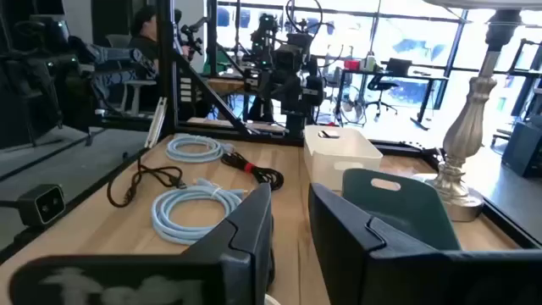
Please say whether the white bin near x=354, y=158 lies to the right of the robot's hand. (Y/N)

Y

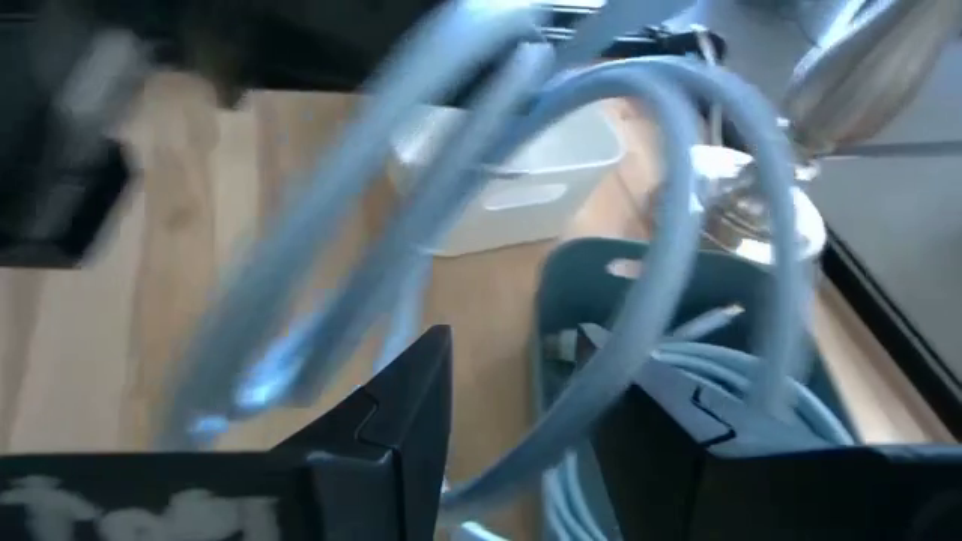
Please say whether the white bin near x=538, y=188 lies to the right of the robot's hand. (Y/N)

Y

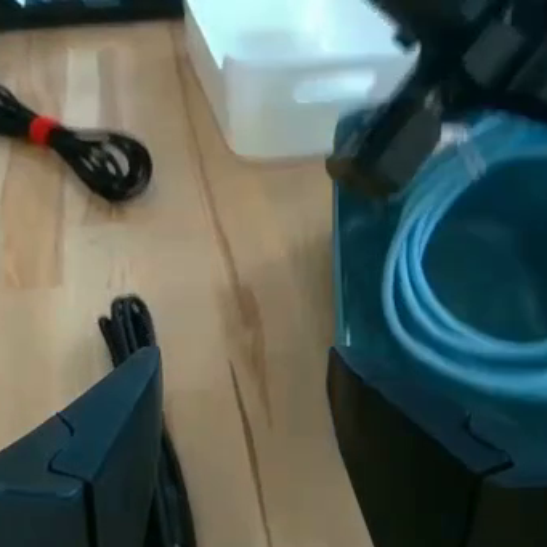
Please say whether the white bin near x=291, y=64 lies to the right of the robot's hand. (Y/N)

Y

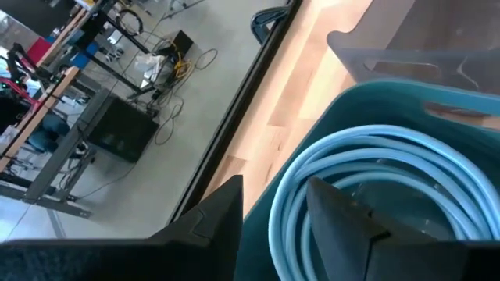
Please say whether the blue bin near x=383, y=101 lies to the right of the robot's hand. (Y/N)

Y

